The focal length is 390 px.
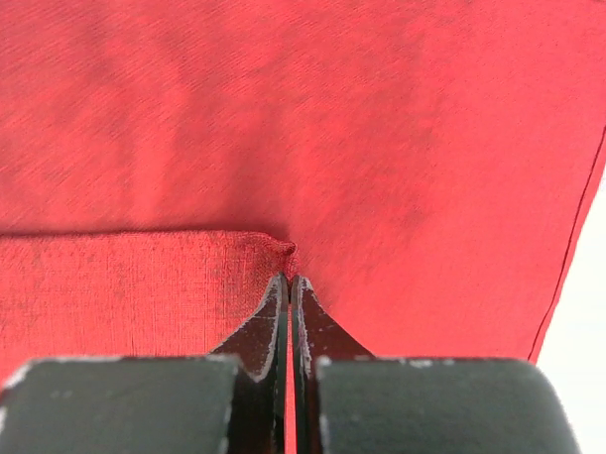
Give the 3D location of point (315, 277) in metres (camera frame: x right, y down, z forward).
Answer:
(0.006, 0.023, 0.175)

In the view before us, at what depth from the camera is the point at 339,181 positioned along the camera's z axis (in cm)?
16.6

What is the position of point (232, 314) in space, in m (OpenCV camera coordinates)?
(-0.029, 0.036, 0.160)

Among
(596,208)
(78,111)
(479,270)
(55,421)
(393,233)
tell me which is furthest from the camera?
(596,208)

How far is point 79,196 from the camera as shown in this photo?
131mm

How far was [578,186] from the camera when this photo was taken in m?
0.224

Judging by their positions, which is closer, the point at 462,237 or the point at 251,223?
the point at 251,223

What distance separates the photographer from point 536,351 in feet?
0.826

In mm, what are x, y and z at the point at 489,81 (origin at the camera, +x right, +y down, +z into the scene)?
(87, -68, 181)

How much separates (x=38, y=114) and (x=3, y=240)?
43mm

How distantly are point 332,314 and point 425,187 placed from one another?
7.4cm

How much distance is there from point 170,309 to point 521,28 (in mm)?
199

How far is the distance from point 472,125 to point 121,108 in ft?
0.498

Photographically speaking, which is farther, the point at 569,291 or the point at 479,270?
the point at 569,291

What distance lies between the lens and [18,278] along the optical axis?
0.129 m

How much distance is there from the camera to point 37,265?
13.0 cm

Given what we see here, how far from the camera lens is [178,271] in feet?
0.486

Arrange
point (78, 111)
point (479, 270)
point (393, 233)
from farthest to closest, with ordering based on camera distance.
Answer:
point (479, 270)
point (393, 233)
point (78, 111)

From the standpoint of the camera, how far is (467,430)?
0.030 meters

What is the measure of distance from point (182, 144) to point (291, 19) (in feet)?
0.198

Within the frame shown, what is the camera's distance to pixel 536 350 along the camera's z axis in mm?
251

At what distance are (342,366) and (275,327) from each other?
0.062m

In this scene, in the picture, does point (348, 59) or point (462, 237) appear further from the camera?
point (462, 237)
